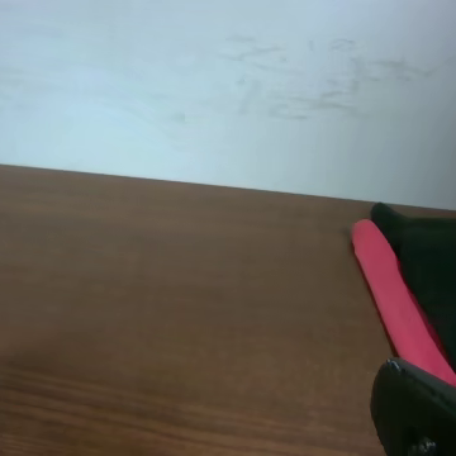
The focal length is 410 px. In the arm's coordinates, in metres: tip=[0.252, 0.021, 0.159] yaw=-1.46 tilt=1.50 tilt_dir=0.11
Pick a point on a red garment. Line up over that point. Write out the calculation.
Red garment: pixel (414, 337)
Going straight down, the gripper lands: below the picture
Gap right in the picture ≈ 0.210 m
Gap up in the picture ≈ 0.199 m
Picture right, in the arm's axes = (cos(yaw), sin(yaw)) = (cos(-1.46), sin(-1.46)) = (0.111, -0.994)
Picture up, in the arm's axes = (-sin(yaw), cos(yaw)) = (0.994, 0.111)
Move = gap right × picture right + gap up × picture up = 0.210 × (0.111, -0.994) + 0.199 × (0.994, 0.111) = (0.221, -0.187) m
Goal = tip + move = (0.252, 0.021) + (0.221, -0.187) = (0.473, -0.166) m
Length of the move = √(0.221² + (-0.187)²) = 0.289 m
Lined up to begin with (within 0.02 m)? 0.289 ≥ 0.02, so no
